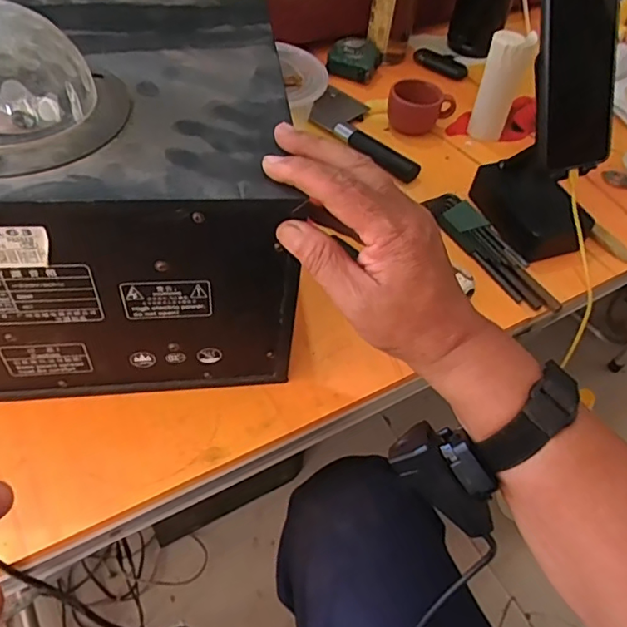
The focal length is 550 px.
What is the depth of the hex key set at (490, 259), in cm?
56.3
